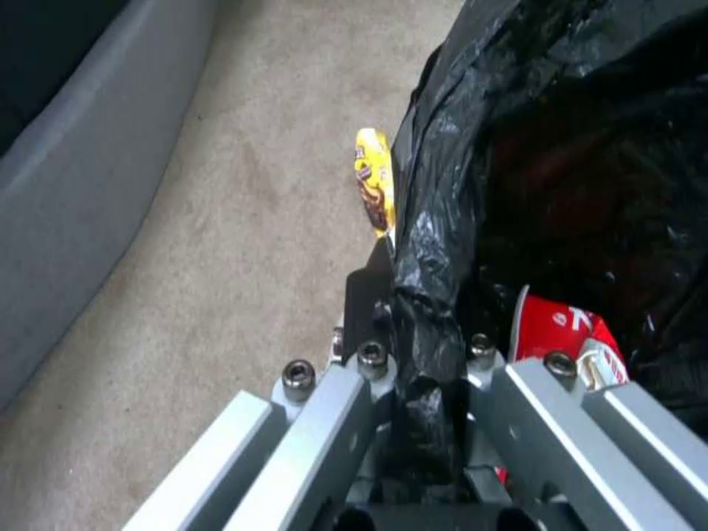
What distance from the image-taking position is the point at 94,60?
52.3 centimetres

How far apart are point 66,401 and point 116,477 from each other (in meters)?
0.123

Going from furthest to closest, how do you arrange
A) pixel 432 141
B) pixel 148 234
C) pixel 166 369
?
pixel 148 234 → pixel 166 369 → pixel 432 141

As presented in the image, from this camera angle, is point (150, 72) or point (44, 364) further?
point (150, 72)

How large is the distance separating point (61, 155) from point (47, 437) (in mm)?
273

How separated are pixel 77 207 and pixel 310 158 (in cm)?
35.1

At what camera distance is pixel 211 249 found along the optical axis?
56.8cm

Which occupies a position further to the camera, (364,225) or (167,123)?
(167,123)

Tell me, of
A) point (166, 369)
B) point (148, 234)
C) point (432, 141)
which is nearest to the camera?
point (432, 141)

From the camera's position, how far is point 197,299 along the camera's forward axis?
52.6 centimetres

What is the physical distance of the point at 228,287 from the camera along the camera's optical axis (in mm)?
528

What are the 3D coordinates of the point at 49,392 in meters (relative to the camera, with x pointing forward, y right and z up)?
(0.479, -0.409, -0.132)

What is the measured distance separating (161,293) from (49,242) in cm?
14.2

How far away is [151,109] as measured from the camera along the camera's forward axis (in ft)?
2.053

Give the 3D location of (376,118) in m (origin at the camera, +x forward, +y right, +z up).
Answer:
(0.669, 0.045, 0.203)

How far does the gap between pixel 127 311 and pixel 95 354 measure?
5.9cm

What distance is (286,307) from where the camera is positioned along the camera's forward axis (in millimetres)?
499

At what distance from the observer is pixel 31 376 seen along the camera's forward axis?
491 mm

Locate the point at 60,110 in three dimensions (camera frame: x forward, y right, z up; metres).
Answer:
(0.472, -0.388, 0.151)

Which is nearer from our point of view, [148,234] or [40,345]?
[40,345]

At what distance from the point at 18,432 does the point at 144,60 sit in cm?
45.4

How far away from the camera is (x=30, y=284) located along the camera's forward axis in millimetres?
455

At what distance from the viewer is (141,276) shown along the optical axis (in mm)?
559
